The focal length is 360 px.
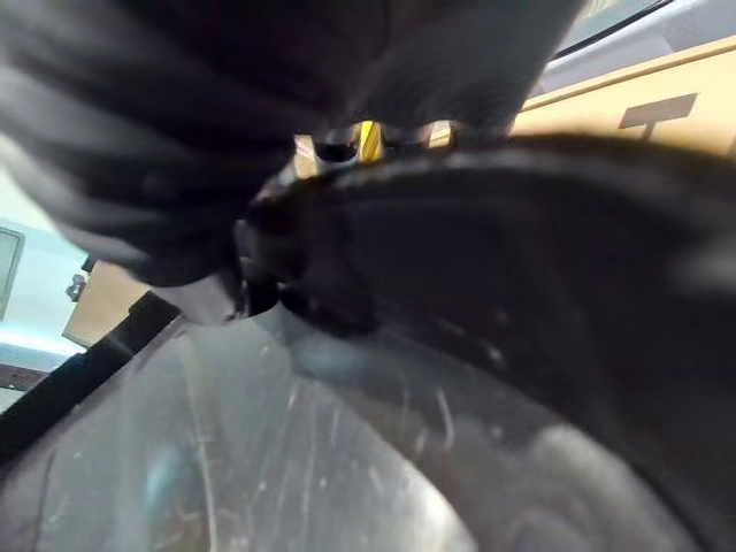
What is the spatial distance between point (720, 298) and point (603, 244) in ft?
0.07

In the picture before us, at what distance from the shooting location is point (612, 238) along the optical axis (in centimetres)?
7.8

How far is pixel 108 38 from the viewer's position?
35 millimetres

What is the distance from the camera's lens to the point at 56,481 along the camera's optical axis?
10.3 cm

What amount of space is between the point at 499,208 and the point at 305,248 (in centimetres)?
5.3

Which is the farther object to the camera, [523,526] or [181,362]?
[181,362]

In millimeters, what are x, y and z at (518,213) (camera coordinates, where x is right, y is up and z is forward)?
(40, 20, 87)

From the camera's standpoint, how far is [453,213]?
0.09 metres

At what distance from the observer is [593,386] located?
0.07 m

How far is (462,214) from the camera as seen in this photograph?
0.09 m

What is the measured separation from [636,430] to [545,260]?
38mm

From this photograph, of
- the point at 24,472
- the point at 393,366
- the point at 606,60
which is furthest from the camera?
the point at 606,60

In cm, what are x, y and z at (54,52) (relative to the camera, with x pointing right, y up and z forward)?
(-3.0, 2.4, 3.5)

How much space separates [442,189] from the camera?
92mm

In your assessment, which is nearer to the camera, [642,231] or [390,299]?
[642,231]

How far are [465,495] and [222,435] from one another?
0.06 meters

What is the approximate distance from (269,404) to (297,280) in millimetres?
38

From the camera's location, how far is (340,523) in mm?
100

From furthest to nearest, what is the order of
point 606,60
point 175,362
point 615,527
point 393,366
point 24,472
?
point 606,60, point 24,472, point 175,362, point 393,366, point 615,527

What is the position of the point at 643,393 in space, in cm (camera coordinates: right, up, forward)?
(5.4, -1.8, 6.7)

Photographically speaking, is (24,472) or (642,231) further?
(24,472)

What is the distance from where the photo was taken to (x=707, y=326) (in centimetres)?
6.3

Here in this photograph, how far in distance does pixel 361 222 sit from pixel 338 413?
0.05 metres
